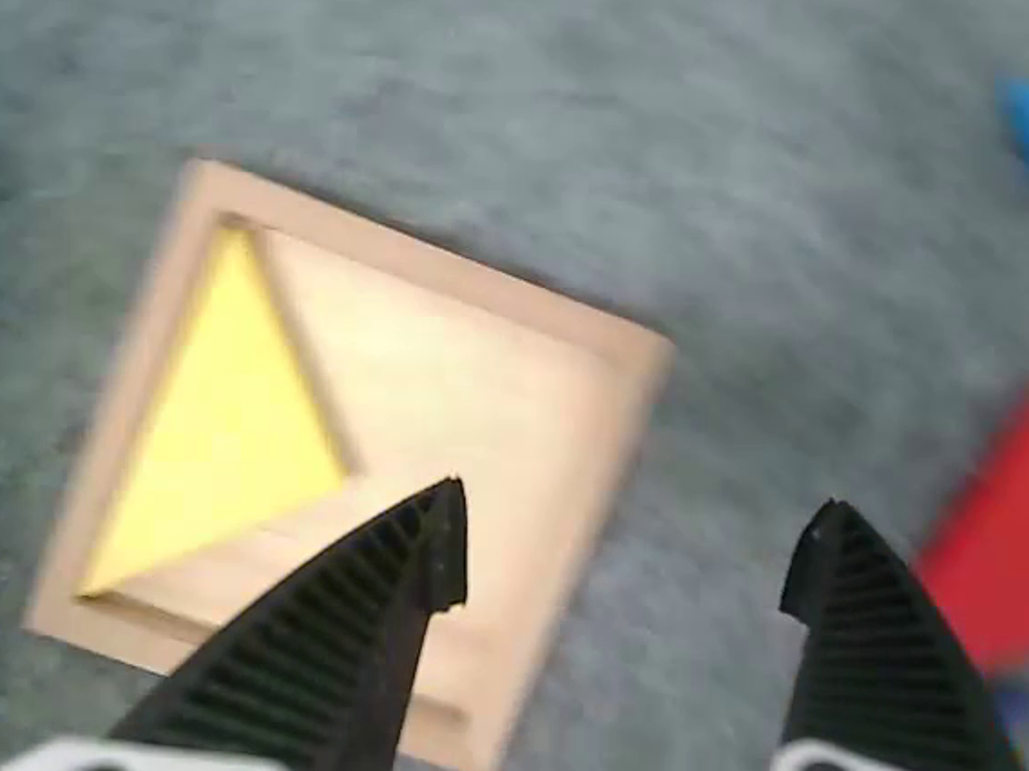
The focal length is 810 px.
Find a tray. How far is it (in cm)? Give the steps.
Pixel: (631, 359)
Opposite edges: (106, 388), (583, 566)
Span in pixels = sqrt((583 - 106)^2 + (566 - 388)^2) = 509 px
Real span ≈ 12.6 cm
Depth = focal length * real span / span in pixels = 810 * 12.6 / 509 = 20.1 cm
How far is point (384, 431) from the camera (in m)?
0.208
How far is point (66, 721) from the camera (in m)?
0.211
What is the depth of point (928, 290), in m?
0.214
